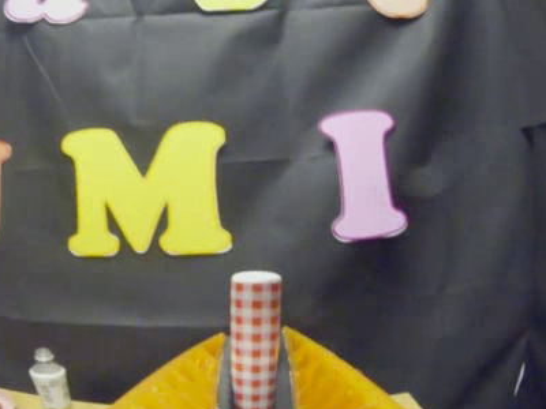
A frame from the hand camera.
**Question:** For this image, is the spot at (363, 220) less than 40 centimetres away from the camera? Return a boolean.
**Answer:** False

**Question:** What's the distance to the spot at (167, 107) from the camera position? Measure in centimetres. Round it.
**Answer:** 86 centimetres.

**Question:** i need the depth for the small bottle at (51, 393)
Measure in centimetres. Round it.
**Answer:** It's roughly 62 centimetres from the lens.

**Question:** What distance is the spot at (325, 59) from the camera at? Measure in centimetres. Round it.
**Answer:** It's about 88 centimetres away.

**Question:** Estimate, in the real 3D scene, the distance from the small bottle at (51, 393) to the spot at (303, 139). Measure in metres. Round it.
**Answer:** I'd say 0.74 metres.

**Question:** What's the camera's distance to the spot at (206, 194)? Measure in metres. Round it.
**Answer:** It's about 0.87 metres away.

